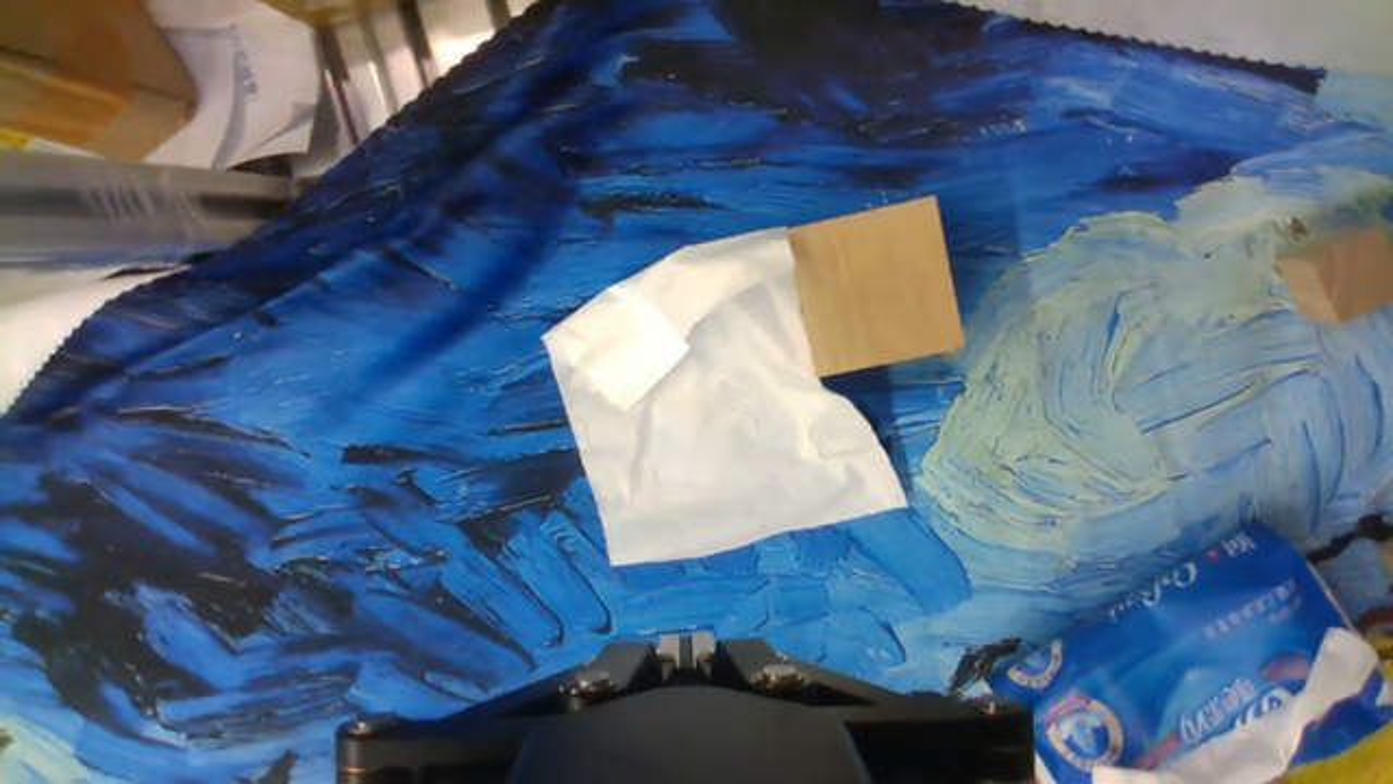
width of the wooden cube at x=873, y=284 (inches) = 2.3
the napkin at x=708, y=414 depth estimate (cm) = 43.6
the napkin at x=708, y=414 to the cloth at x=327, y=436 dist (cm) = 18.1
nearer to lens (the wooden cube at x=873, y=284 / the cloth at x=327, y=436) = wooden cube
